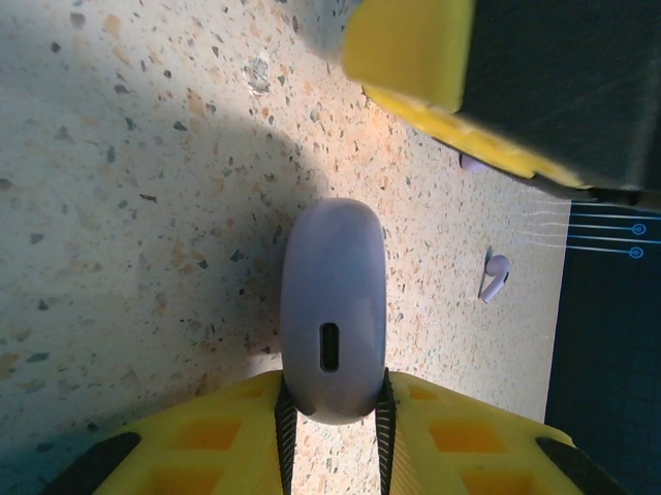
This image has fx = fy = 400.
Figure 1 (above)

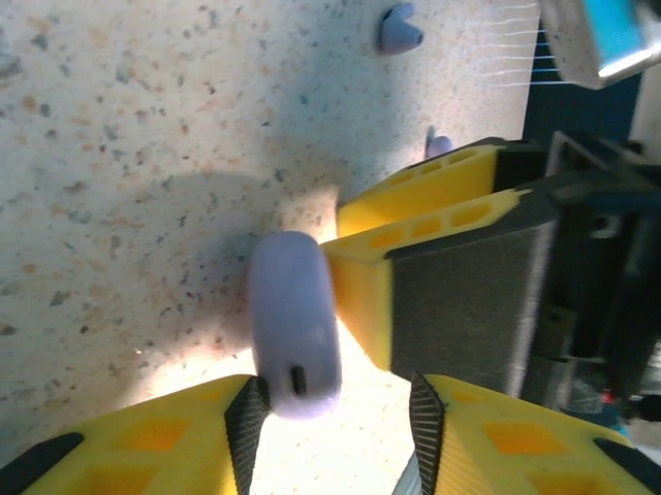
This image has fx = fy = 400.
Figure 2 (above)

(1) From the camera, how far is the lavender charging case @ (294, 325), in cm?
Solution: 9.1
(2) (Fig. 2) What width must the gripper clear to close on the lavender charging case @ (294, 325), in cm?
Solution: 2.1
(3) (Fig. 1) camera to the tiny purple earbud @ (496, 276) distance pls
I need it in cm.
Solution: 24.9
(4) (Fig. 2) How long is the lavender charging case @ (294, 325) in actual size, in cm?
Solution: 4.6
